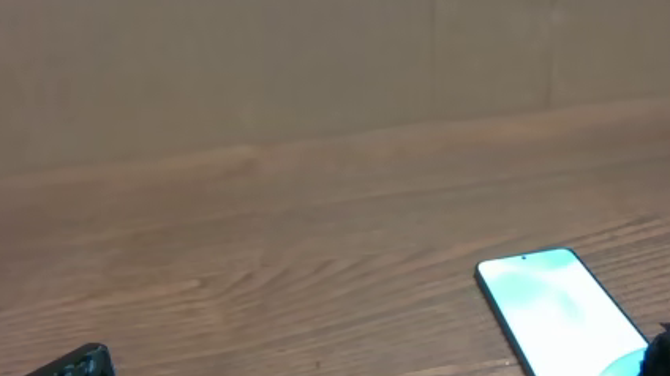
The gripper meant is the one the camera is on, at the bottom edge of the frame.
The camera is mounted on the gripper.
How far away does the phone sit from the point where this was shot?

30.4 cm

teleop check: sideways distance from claw to the phone?

12.6 cm right

